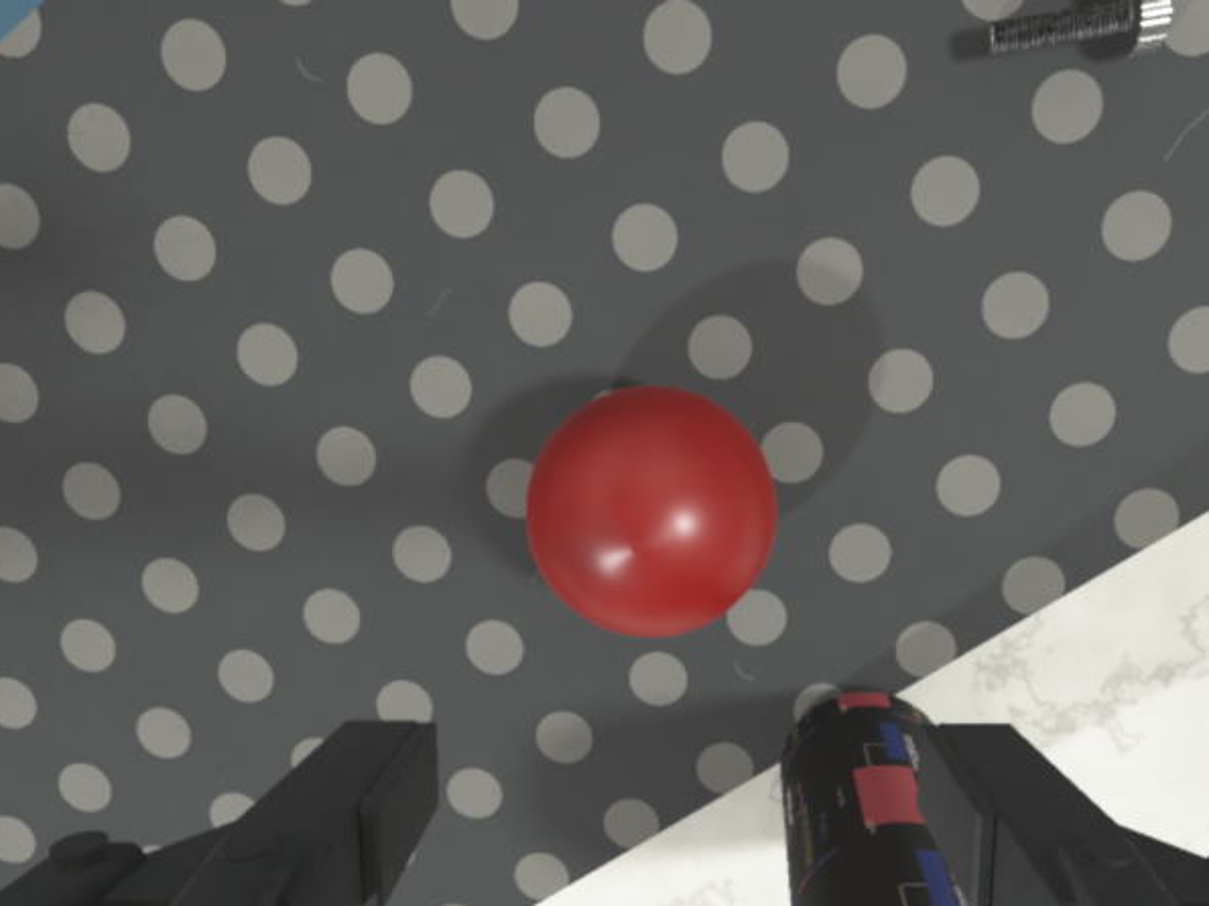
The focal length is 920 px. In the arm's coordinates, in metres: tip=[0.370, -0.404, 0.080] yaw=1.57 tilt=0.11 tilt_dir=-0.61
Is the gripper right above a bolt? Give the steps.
Bolt: pixel (1084, 23)
Spot straight below the gripper: (707, 541)
Error right in the image ≈ 0.091 m
Error up in the image ≈ 0.123 m
Image right, in the arm's axes = (cos(yaw), sin(yaw)) = (cos(1.57), sin(1.57)) = (0.001, 1.000)
Image up, in the arm's axes = (-sin(yaw), cos(yaw)) = (-1.000, 0.001)
Move = error right × image right + error up × image up = 0.091 × (0.001, 1.000) + 0.123 × (-1.000, 0.001) = (-0.123, 0.091) m
New position = tip + move = (0.370, -0.404) + (-0.123, 0.091) = (0.247, -0.313) m
Distance to move = √((-0.123)² + 0.091²) = 0.153 m
Lined up (within 0.02 m)? 0.153 ≥ 0.02, so no
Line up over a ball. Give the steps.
Ball: pixel (651, 510)
Spot straight below the gripper: (707, 541)
Error right in the image ≈ -0.013 m
Error up in the image ≈ 0.008 m
Image right, in the arm's axes = (cos(yaw), sin(yaw)) = (cos(1.57), sin(1.57)) = (0.001, 1.000)
Image up, in the arm's axes = (-sin(yaw), cos(yaw)) = (-1.000, 0.001)
Move = error right × image right + error up × image up = -0.013 × (0.001, 1.000) + 0.008 × (-1.000, 0.001) = (-0.008, -0.013) m
New position = tip + move = (0.370, -0.404) + (-0.008, -0.013) = (0.362, -0.417) m
Distance to move = √((-0.008)² + (-0.013)²) = 0.015 m
Lined up before moving (within 0.02 m)? 0.015 < 0.02, so yes
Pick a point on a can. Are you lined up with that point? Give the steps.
Can: pixel (872, 852)
Spot straight below the gripper: (707, 541)
Error right in the image ≈ 0.039 m
Error up in the image ≈ -0.066 m
Image right, in the arm's axes = (cos(yaw), sin(yaw)) = (cos(1.57), sin(1.57)) = (0.001, 1.000)
Image up, in the arm's axes = (-sin(yaw), cos(yaw)) = (-1.000, 0.001)
Move = error right × image right + error up × image up = 0.039 × (0.001, 1.000) + (-0.066) × (-1.000, 0.001) = (0.066, 0.039) m
New position = tip + move = (0.370, -0.404) + (0.066, 0.039) = (0.436, -0.365) m
Distance to move = √(0.066² + 0.039²) = 0.077 m
Lined up (within 0.02 m)? 0.077 ≥ 0.02, so no
